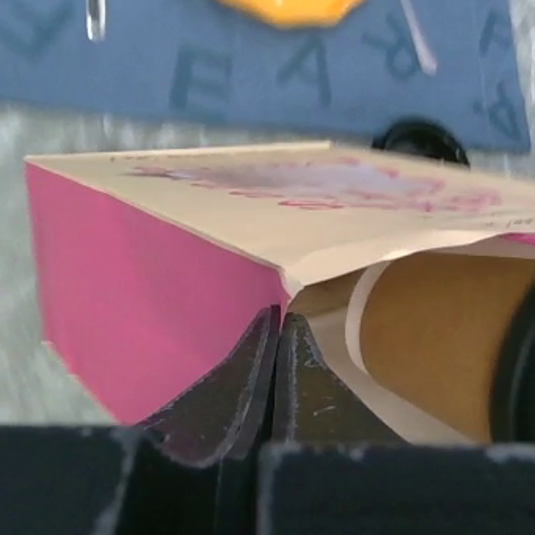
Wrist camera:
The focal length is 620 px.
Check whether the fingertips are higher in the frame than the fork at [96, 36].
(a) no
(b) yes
(a) no

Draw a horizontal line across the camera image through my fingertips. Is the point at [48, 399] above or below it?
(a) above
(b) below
(b) below

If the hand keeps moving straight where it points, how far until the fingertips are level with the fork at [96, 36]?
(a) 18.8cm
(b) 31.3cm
(b) 31.3cm

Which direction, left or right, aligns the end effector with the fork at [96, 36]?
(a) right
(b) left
(b) left

